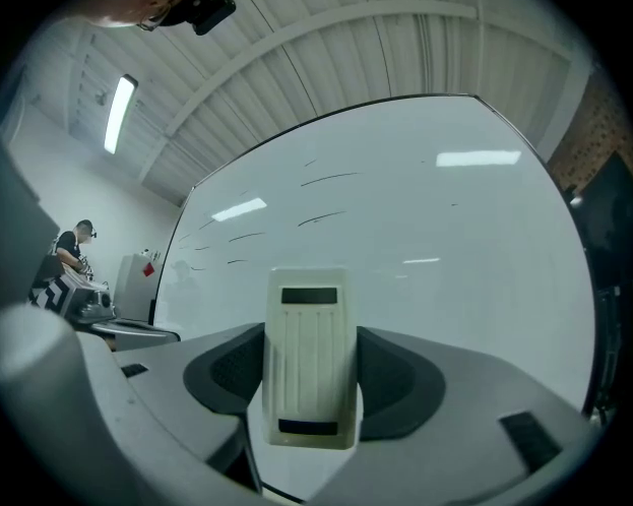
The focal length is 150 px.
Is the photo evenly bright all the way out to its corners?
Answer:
No, the corners are dark
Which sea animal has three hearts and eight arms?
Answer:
An octopus
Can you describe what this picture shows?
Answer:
A gripper holds a pale block-shaped object in front of a large whiteboard with a few dark marks, in a room with a ribbed ceiling and a person in the background.
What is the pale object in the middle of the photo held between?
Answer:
It is held between the two dark pads of the gripper.
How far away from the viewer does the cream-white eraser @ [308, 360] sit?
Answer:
7.3 centimeters.
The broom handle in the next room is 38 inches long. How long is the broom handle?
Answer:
38 inches
